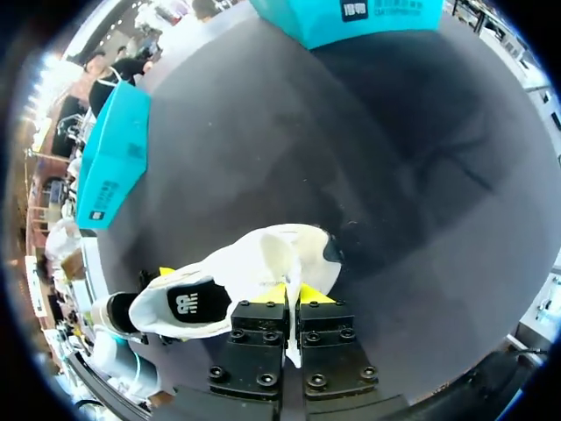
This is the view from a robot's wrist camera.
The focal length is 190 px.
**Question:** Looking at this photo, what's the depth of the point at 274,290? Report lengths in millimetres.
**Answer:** roughly 103 millimetres

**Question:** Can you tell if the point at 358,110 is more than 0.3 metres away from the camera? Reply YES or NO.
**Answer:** NO

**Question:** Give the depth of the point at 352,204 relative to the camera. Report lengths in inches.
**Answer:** roughly 7.9 inches

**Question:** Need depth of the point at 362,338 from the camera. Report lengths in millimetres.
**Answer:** roughly 185 millimetres

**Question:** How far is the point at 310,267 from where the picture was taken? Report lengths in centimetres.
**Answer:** roughly 13.2 centimetres

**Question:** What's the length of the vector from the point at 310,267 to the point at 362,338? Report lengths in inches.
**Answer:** roughly 5.9 inches

